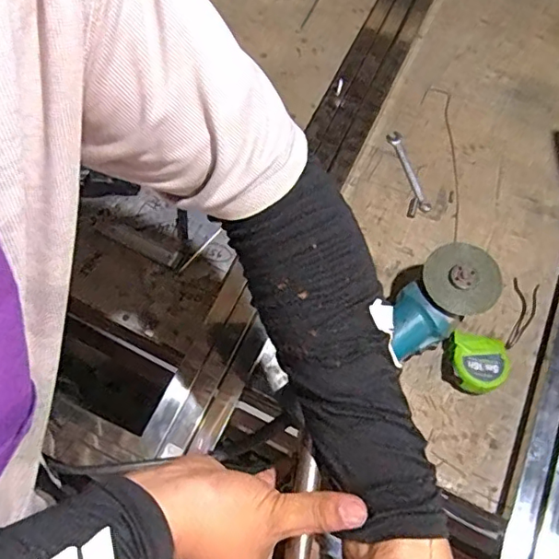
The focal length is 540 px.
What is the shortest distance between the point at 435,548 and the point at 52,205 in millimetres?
307

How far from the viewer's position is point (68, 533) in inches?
12.41

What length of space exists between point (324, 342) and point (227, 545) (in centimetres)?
14.4

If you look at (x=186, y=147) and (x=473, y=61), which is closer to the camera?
(x=186, y=147)

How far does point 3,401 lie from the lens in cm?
28.3

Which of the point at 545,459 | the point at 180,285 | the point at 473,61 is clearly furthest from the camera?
the point at 473,61

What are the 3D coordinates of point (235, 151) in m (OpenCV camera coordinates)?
(-0.028, -0.080, 0.339)

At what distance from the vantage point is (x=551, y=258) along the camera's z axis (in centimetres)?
71.3

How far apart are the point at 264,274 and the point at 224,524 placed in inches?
6.59

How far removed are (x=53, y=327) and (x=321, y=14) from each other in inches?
28.87

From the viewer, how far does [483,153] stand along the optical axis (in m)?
0.783

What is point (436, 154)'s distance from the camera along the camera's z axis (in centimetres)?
77.9

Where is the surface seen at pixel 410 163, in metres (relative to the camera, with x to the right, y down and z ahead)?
(0.187, -0.166, 0.773)

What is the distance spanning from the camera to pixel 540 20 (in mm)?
879

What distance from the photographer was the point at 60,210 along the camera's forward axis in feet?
0.949

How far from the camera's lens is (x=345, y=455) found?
0.375 m

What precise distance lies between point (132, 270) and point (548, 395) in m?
0.517

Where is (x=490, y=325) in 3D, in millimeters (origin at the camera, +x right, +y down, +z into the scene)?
(263, 57, 676)

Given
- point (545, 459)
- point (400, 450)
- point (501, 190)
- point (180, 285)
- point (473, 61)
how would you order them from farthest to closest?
point (473, 61) > point (501, 190) > point (180, 285) > point (545, 459) > point (400, 450)

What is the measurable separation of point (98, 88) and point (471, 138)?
0.639m

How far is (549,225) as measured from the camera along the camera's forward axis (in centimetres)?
74.2

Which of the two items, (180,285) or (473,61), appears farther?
(473,61)

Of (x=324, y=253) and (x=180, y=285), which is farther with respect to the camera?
(x=180, y=285)
